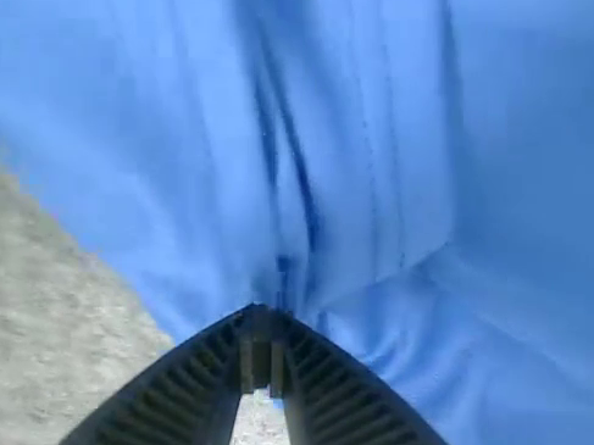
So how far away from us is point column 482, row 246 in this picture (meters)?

approx. 0.141 m

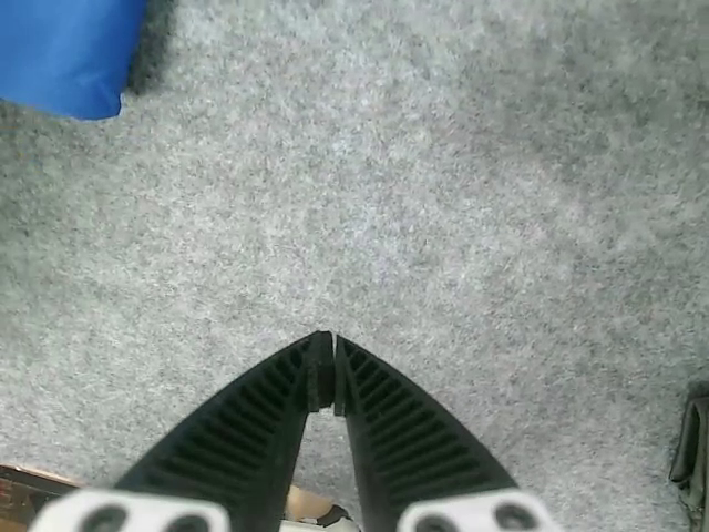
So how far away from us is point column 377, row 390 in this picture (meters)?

approx. 0.108 m

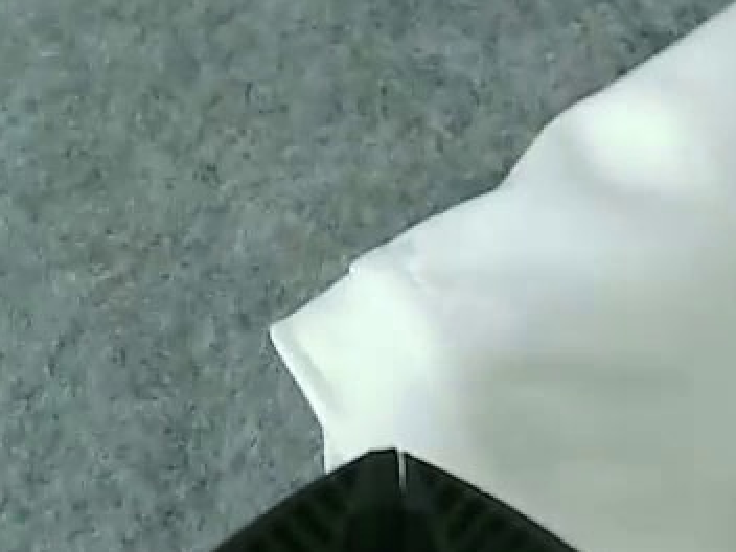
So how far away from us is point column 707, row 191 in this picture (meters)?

approx. 0.163 m

